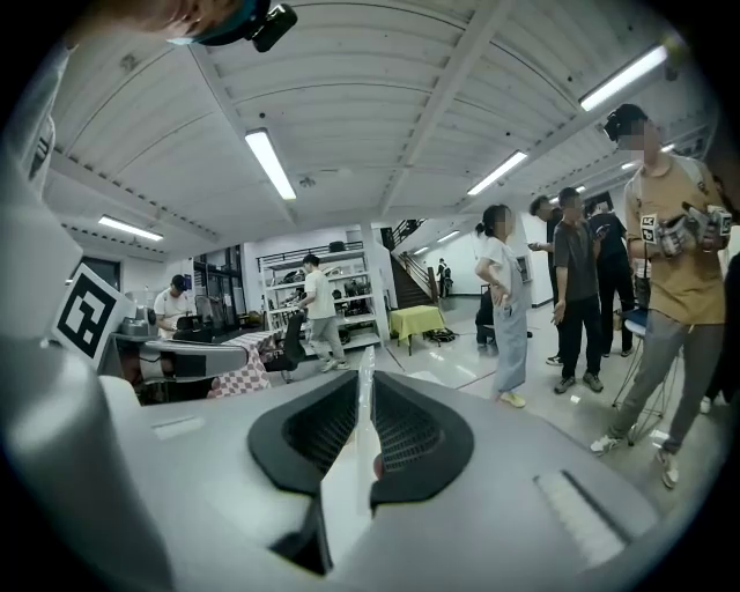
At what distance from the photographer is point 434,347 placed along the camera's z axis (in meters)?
2.814

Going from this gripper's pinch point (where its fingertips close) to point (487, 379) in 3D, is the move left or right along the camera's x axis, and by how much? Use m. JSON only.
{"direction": "right", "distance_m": 1.305}

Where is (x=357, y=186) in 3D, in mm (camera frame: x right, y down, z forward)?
(-203, -1892, 2919)

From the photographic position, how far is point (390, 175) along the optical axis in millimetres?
2681

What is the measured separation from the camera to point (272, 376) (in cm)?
240.9

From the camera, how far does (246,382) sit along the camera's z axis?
62.37 inches

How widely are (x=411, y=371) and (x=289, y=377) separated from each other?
1.750m

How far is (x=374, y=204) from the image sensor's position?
12.112 ft

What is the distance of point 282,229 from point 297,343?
9.276 feet

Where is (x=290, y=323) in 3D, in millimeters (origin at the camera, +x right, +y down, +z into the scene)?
(-894, 376, 1883)

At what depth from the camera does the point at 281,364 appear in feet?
5.846

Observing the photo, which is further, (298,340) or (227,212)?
(227,212)

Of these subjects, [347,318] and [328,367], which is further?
[347,318]

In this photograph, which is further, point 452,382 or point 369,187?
point 369,187

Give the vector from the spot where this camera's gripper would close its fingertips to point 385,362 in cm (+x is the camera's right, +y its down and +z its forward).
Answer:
(26.4, 106.8, 248.1)

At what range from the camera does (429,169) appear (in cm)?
256.1

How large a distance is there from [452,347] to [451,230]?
4030 mm

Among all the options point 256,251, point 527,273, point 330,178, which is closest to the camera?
point 330,178

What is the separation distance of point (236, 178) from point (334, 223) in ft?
7.306

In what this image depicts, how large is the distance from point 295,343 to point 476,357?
7.991ft

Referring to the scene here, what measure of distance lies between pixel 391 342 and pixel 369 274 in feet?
4.846

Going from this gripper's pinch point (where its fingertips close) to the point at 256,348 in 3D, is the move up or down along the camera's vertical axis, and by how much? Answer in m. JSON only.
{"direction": "down", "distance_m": 0.565}

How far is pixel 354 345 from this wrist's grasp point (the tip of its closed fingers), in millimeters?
3270

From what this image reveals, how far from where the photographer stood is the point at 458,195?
11.838ft

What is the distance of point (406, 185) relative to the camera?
3052 millimetres

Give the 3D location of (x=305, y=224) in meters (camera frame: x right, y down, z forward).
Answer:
(-1.446, -1.499, 3.742)

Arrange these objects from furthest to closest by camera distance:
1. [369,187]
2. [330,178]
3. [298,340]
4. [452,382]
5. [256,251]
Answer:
1. [256,251]
2. [369,187]
3. [330,178]
4. [298,340]
5. [452,382]
